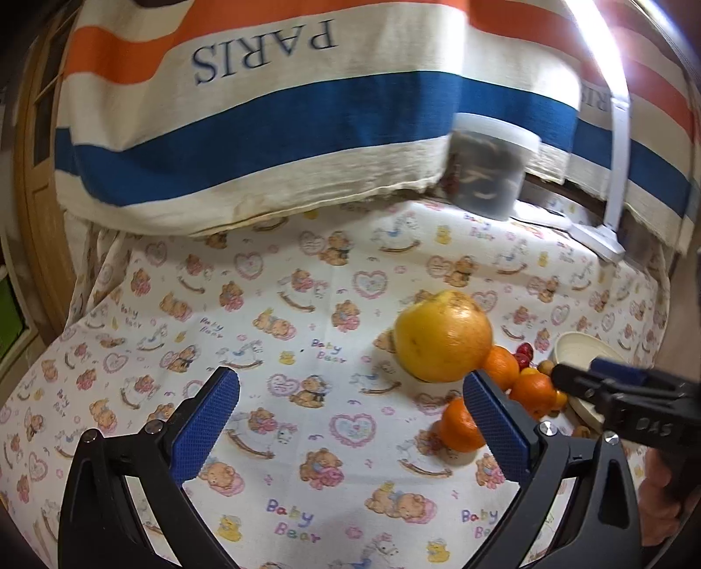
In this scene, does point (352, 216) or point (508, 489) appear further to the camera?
point (352, 216)

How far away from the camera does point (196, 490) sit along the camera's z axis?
123 millimetres

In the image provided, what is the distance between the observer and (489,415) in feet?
0.262

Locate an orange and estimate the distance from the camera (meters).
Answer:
(460, 427), 0.164 meters

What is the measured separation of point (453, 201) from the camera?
0.276 m

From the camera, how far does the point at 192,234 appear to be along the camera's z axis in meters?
0.202

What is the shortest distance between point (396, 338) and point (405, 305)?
62 mm

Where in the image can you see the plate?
[578, 350]

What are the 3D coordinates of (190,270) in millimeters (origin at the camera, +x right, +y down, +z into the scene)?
(-186, -25, 277)

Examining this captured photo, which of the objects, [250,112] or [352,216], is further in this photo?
[352,216]

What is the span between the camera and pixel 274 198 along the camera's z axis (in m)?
0.203

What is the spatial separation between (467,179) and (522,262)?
110mm

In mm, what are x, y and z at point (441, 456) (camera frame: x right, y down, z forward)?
(72, 128, 172)

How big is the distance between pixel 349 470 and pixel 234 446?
0.280 feet

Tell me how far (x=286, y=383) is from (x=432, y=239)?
0.633ft

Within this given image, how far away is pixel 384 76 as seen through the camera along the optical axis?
0.165 m

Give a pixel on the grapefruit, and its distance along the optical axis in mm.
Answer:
(443, 335), 201 mm

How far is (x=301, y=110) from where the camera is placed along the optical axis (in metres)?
0.176

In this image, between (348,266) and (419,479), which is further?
(348,266)

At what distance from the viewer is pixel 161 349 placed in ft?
0.802
